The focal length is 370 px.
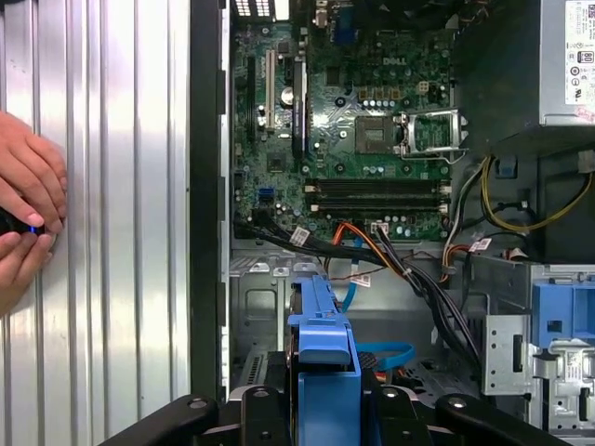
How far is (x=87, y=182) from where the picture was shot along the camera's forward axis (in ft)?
1.43

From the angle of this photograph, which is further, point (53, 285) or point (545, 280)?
point (53, 285)

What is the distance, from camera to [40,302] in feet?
1.44

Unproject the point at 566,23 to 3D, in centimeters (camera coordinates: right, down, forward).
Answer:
(20.4, -15.3, 27.5)

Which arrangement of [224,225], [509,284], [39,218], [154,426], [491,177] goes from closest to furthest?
[154,426] < [224,225] < [509,284] < [39,218] < [491,177]

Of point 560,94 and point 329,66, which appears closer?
point 560,94

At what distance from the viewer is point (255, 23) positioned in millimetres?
414

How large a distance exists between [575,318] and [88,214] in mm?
489

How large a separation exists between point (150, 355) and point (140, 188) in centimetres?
20.0

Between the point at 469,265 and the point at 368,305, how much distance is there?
0.13 metres

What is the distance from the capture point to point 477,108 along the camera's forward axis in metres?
0.37

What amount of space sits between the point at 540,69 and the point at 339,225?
8.46 inches

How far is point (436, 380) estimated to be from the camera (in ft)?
1.26

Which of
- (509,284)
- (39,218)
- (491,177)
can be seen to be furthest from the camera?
(491,177)

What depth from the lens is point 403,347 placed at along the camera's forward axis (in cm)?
29.6

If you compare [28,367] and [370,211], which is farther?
[28,367]

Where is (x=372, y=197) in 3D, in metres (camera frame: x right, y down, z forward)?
(0.086, -0.033, 0.412)

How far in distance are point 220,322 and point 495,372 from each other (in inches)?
8.25

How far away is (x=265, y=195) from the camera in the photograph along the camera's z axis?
1.356 feet

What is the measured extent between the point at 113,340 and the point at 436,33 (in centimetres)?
51.8

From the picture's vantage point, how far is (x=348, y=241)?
1.284 feet

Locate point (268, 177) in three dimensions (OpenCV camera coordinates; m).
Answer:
(-0.030, -0.055, 0.417)

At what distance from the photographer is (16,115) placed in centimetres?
43.5
